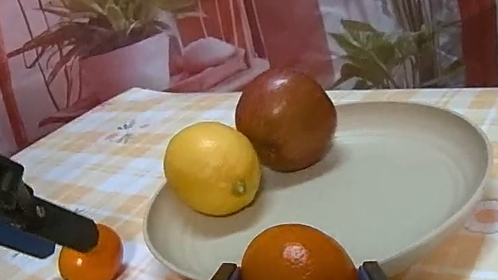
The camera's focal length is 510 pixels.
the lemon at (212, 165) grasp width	5 centimetres
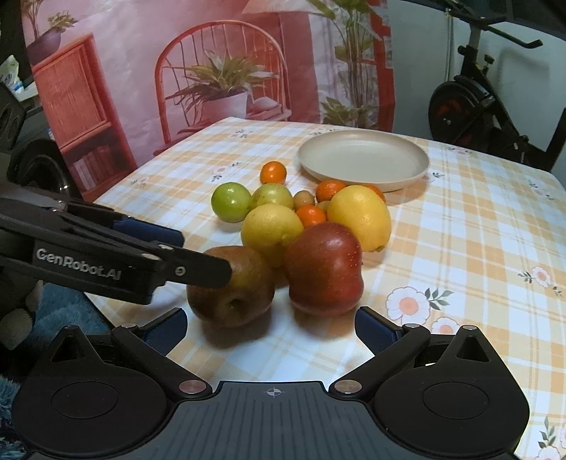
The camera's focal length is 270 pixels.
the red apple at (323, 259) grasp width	5 centimetres
